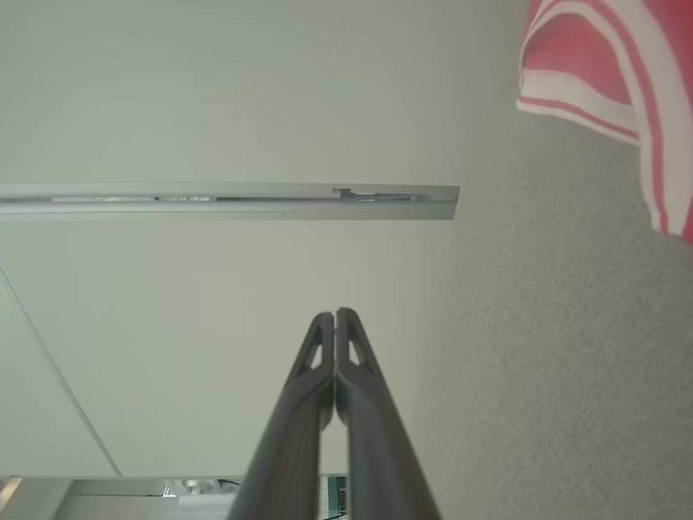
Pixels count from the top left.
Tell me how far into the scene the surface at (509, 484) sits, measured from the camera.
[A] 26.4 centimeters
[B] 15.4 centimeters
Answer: A
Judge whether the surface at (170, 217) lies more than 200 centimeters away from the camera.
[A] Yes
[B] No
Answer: B
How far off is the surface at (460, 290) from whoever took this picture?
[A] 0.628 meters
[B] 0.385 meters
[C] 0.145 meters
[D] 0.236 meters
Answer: B
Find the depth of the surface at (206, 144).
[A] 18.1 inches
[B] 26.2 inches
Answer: B
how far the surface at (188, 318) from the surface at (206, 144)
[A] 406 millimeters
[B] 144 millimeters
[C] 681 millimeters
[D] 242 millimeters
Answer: A
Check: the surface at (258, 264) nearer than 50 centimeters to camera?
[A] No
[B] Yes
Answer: A
